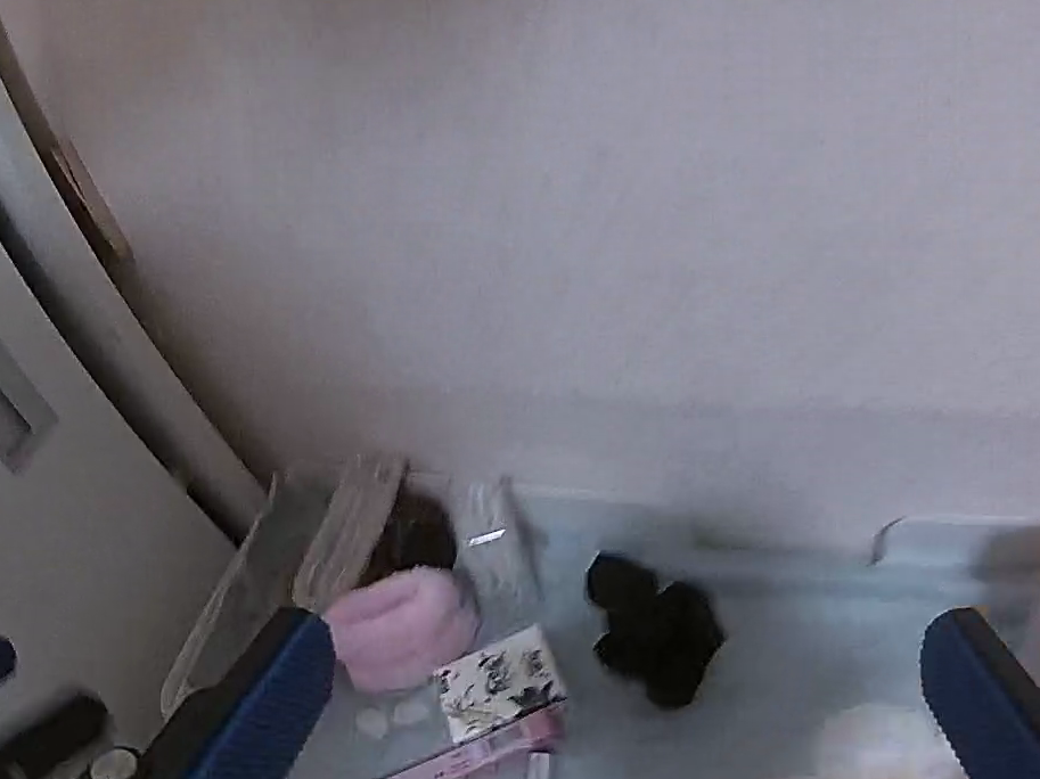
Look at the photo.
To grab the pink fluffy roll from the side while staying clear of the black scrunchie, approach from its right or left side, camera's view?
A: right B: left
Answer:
B
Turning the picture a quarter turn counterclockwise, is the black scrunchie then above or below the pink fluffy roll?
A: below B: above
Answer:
B
